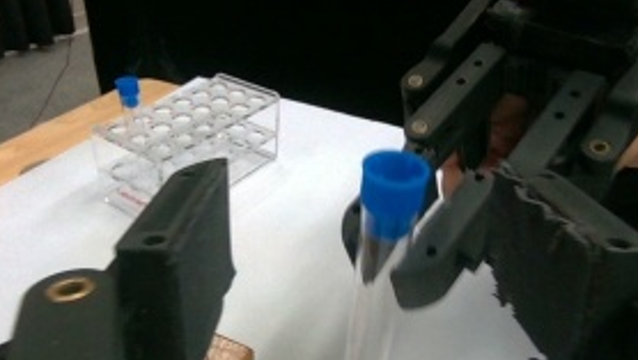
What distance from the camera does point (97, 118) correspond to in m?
0.607

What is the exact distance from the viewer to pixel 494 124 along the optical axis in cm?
19.9

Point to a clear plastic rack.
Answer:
(196, 129)

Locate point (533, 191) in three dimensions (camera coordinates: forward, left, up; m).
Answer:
(0.084, -0.036, -0.002)

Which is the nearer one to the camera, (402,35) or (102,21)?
(402,35)

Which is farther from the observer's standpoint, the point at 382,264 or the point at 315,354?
the point at 315,354

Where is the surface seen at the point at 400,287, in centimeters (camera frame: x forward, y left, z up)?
(13.3, -2.2, -2.9)

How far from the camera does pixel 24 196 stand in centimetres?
43.6

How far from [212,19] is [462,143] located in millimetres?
1211

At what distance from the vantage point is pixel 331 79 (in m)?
1.131

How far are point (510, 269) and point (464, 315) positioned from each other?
0.945 feet

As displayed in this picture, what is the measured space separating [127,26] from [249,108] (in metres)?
1.186

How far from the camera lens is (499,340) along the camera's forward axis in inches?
13.47

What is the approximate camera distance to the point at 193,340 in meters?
0.084

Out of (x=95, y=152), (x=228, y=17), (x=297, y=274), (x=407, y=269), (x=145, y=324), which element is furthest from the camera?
(x=228, y=17)

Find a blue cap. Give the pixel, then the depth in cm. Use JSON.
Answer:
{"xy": [393, 189], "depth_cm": 11.8}

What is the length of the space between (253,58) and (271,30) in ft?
0.336

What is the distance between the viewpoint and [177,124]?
0.412 meters

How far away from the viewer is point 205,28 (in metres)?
1.312
